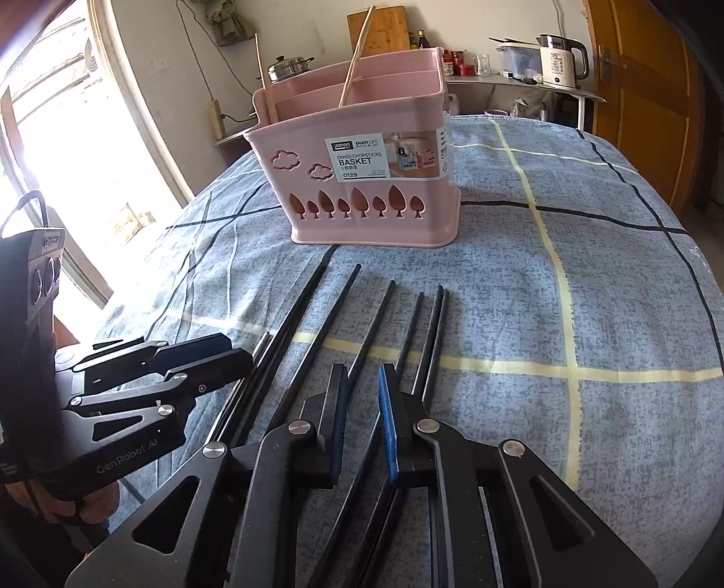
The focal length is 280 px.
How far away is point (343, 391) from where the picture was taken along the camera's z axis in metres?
0.105

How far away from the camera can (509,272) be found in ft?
0.528

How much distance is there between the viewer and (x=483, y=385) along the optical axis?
12.3cm

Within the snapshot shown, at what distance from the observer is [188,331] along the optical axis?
0.202m

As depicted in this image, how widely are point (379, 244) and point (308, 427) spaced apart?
0.528 ft

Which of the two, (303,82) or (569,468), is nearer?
(569,468)

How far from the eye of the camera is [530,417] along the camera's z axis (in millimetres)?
105

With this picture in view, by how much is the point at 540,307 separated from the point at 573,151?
319 millimetres

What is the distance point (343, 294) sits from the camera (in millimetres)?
182

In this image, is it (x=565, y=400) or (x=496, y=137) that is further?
(x=496, y=137)

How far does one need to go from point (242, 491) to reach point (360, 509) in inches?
2.54

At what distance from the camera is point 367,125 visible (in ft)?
0.462

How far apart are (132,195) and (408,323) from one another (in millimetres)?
3984

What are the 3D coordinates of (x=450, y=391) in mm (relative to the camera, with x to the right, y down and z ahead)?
(44, 43, 126)

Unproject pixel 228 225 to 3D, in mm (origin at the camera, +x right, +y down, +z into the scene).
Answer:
(-157, -93, 297)

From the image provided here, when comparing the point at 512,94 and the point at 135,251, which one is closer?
the point at 512,94

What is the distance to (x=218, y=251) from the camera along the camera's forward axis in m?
0.271

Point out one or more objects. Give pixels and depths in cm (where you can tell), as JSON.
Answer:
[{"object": "cloth-covered table", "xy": [588, 272], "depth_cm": 14.2}, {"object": "kettle", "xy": [561, 61]}, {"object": "wooden door", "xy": [652, 68]}, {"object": "bright window", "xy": [59, 149]}]
